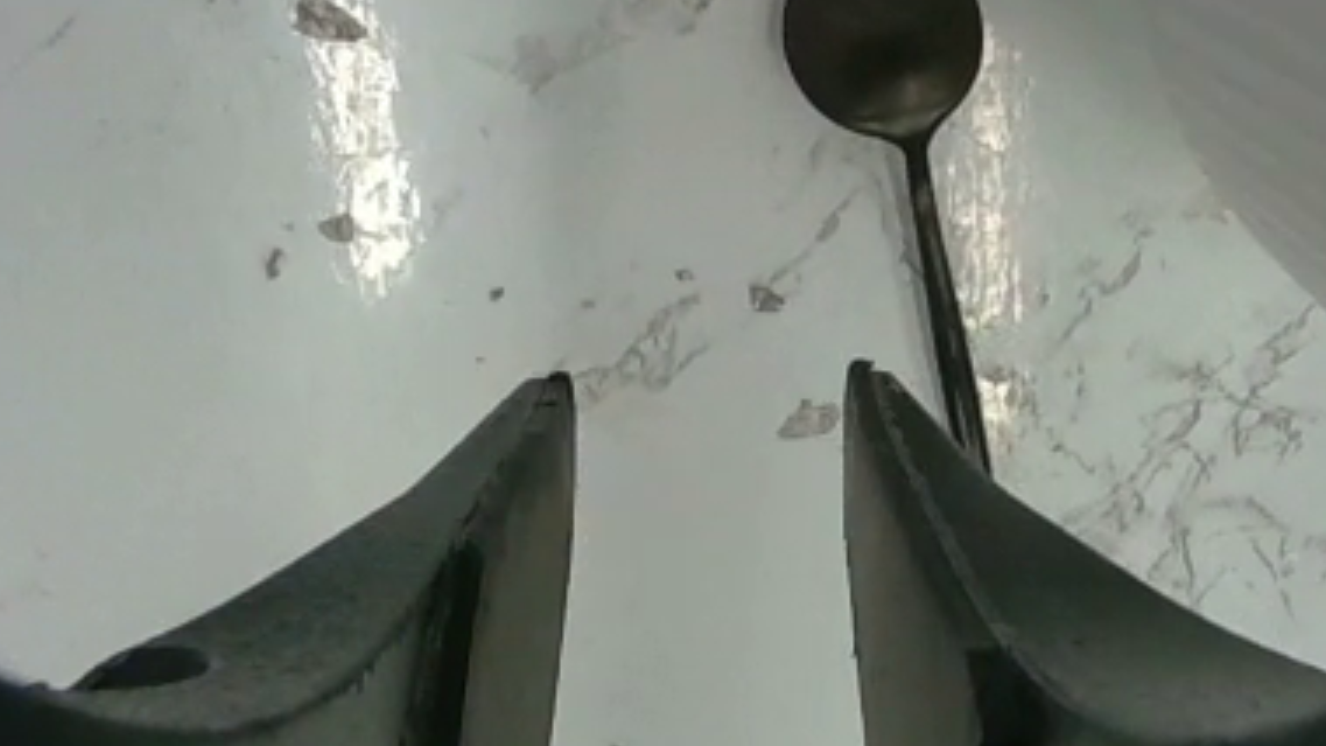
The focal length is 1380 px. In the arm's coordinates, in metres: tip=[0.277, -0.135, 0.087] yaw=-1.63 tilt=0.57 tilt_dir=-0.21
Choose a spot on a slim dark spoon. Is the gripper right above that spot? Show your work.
Slim dark spoon: pixel (883, 12)
Going straight down, the gripper lands at: (665, 200)
Gap right in the picture ≈ 0.033 m
Gap up in the picture ≈ 0.031 m
Picture right, in the arm's axes = (cos(yaw), sin(yaw)) = (cos(-1.63), sin(-1.63)) = (-0.059, -0.998)
Picture up, in the arm's axes = (-sin(yaw), cos(yaw)) = (0.998, -0.059)
Move = gap right * picture right + gap up * picture up = 0.033 * (-0.059, -0.998) + 0.031 * (0.998, -0.059) = (0.029, -0.035) m
Target = tip + move = (0.277, -0.135) + (0.029, -0.035) = (0.306, -0.170) m
Distance to move = sqrt(0.029^2 + (-0.035)^2) = 0.045 m
Lined up (within 0.02 m)? 0.045 >= 0.02, so no
